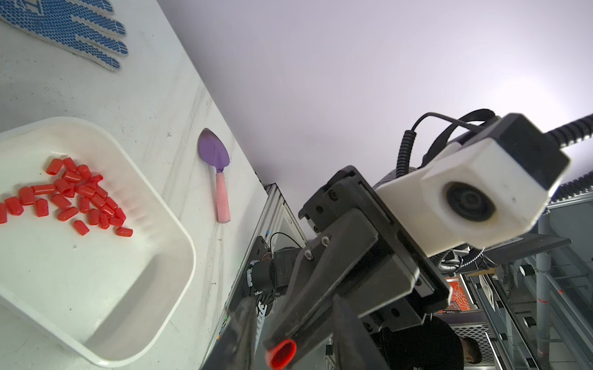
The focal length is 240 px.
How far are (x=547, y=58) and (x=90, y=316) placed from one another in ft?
2.97

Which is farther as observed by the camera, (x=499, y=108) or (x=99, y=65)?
(x=499, y=108)

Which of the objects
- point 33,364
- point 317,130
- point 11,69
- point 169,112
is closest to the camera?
point 33,364

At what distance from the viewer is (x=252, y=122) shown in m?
0.71

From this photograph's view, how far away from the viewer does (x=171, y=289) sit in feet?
1.14

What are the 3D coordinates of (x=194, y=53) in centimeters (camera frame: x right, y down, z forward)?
(-26.8, -32.6, 63.1)

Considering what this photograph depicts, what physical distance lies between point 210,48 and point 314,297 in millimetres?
667

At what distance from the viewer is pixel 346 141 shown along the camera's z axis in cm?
69.6

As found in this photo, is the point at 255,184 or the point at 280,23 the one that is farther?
the point at 255,184

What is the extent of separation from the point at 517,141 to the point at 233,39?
2.127 feet

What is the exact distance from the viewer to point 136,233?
0.36m

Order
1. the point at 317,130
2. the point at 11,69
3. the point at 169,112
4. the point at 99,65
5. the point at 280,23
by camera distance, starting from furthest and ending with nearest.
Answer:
the point at 317,130, the point at 280,23, the point at 169,112, the point at 99,65, the point at 11,69

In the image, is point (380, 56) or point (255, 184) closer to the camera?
point (380, 56)

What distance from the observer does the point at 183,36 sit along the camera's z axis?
61.1 cm

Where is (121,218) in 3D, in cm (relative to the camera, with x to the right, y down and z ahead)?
(-24.4, 4.3, 34.4)

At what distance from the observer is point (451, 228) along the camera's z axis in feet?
0.36

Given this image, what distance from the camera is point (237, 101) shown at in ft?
2.25

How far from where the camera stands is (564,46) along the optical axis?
19.32 inches

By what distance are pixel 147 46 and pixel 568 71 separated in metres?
0.89

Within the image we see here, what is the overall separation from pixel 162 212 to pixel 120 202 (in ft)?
0.20

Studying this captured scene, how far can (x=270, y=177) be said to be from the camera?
815 mm

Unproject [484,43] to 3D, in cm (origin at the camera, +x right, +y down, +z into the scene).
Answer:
(40.9, -28.9, 51.2)

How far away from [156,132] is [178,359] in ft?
1.16
